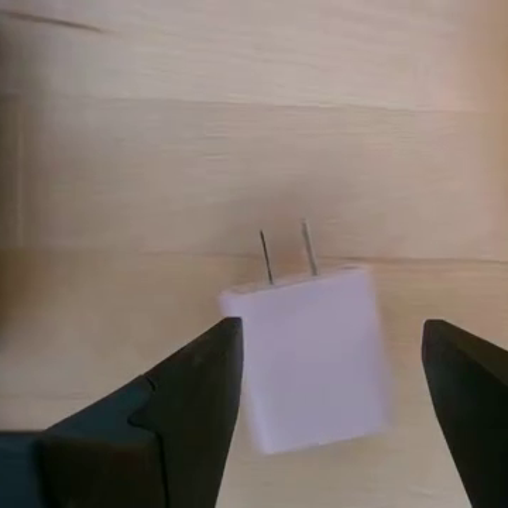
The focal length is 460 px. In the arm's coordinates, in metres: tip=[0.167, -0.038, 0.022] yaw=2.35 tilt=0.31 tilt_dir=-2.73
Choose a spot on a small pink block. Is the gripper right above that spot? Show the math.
Small pink block: pixel (316, 400)
Spot straight below the gripper: (310, 326)
Error right in the image ≈ 0.002 m
Error up in the image ≈ -0.020 m
Image right, in the arm's axes = (cos(yaw), sin(yaw)) = (cos(2.35), sin(2.35)) = (-0.703, 0.711)
Image up, in the arm's axes = (-sin(yaw), cos(yaw)) = (-0.711, -0.703)
Move = error right × image right + error up × image up = 0.002 × (-0.703, 0.711) + (-0.020) × (-0.711, -0.703) = (0.013, 0.015) m
New position = tip + move = (0.167, -0.038) + (0.013, 0.015) = (0.180, -0.023) m
Length of the move = √(0.013² + 0.015²) = 0.01985 m
Lined up (within 0.02 m)? 0.01985 < 0.02, so yes
